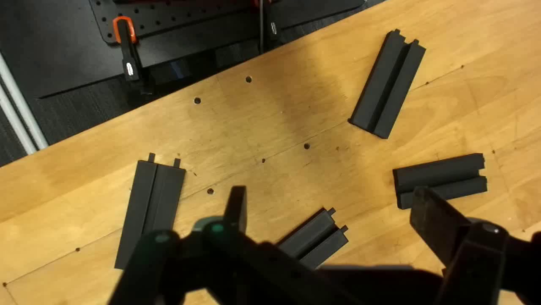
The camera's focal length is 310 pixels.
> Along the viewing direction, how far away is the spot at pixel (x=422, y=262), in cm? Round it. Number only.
51
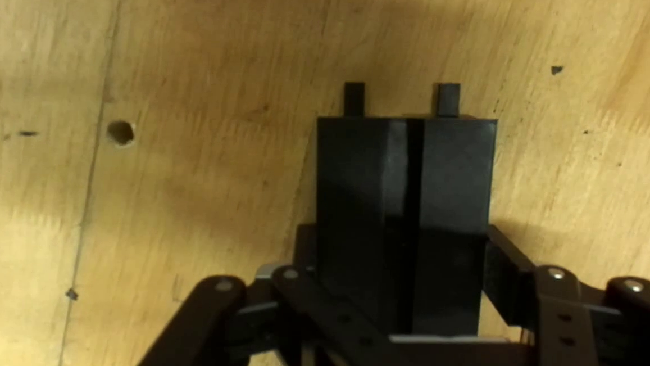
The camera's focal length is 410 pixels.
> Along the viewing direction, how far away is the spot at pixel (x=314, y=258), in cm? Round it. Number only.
13
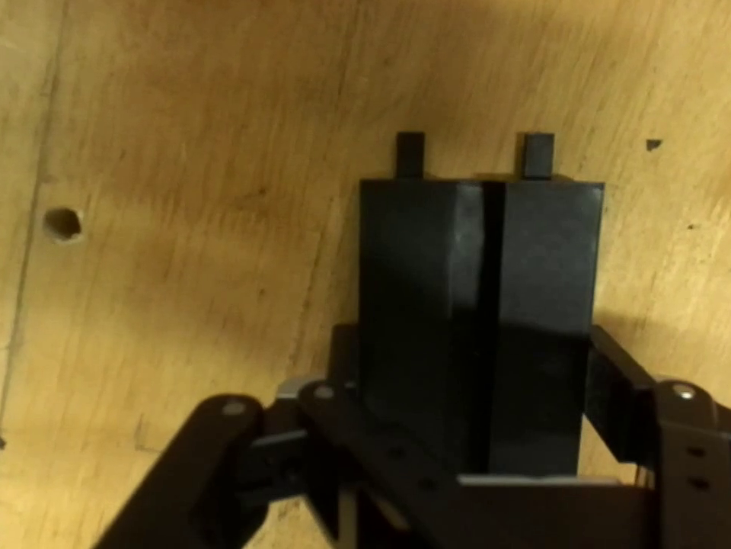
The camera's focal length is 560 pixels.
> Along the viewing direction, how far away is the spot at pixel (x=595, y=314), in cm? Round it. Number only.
17
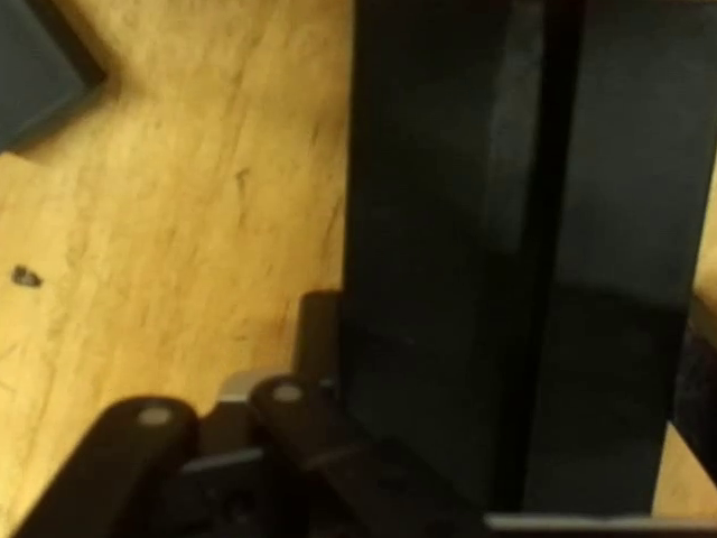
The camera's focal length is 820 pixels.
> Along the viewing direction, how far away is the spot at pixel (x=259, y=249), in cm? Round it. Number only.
16
